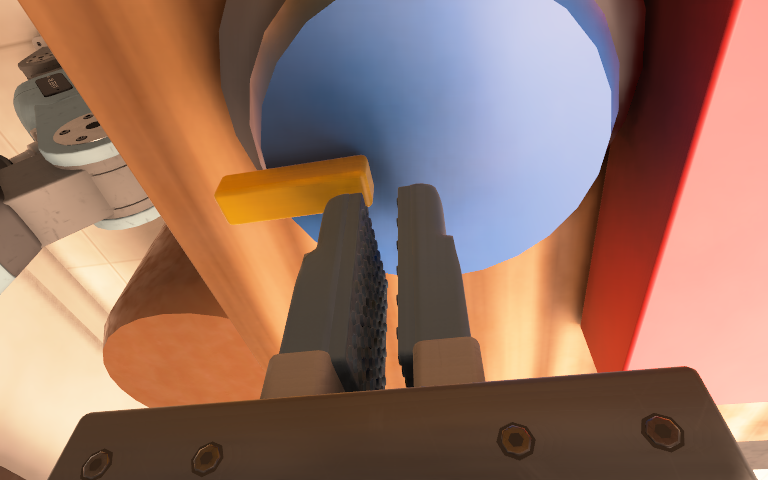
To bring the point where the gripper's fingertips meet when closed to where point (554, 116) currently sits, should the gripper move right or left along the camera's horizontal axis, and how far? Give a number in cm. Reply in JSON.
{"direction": "right", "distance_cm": 4.8}

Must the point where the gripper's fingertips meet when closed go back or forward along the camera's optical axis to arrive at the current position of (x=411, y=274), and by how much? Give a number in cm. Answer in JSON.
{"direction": "back", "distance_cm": 3.8}

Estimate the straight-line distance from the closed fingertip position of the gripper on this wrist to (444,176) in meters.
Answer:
0.033

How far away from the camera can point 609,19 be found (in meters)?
0.146

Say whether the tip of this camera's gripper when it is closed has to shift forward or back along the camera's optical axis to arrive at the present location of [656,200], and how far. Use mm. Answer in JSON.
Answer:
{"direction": "forward", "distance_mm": 35}

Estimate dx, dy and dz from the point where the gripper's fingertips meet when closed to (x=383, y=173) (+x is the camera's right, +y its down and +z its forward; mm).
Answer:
(-3, -22, 17)

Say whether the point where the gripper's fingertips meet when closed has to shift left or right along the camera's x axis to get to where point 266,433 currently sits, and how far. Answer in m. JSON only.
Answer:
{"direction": "left", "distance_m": 0.020}

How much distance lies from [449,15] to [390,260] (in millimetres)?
90

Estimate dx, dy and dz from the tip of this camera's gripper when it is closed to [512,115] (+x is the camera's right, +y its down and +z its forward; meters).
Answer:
(0.036, -0.037, 0.002)

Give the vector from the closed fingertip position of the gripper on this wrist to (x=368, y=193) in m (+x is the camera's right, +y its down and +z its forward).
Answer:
(-0.007, -0.015, 0.009)

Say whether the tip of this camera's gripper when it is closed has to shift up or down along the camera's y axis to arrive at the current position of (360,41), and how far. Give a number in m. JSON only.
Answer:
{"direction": "up", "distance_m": 0.054}

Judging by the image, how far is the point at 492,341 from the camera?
1.015 ft

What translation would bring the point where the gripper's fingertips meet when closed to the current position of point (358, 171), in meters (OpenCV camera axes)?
(-0.010, -0.021, 0.004)

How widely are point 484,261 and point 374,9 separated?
0.325 ft

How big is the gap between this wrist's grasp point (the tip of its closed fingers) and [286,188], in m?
0.037

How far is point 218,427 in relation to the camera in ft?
0.222

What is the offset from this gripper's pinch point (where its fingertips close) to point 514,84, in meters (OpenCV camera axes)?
(0.035, -0.044, -0.004)

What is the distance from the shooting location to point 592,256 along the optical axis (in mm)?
250

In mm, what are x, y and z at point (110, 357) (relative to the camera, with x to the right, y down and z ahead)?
(-531, 228, 869)

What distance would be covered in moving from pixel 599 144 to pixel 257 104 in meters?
0.107
